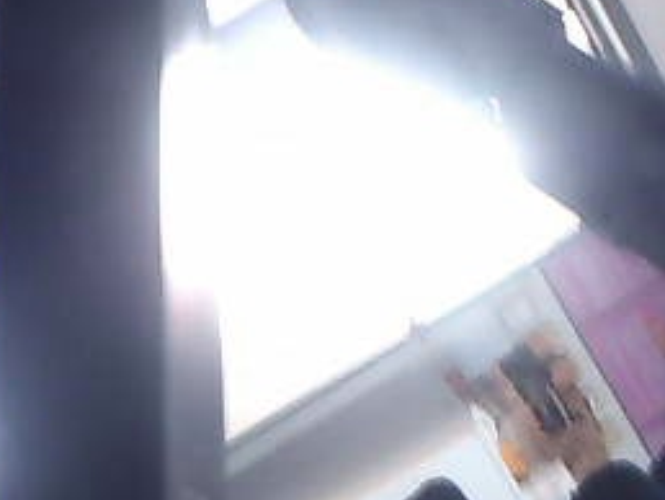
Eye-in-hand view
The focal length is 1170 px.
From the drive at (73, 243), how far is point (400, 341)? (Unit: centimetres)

297.4 cm

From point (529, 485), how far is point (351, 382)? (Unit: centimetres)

55.9 cm

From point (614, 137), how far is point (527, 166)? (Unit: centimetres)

2.9 cm

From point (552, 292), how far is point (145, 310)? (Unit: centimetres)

308.4 cm

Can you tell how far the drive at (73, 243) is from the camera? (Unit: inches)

3.0 in

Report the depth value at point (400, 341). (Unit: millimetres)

3035 mm

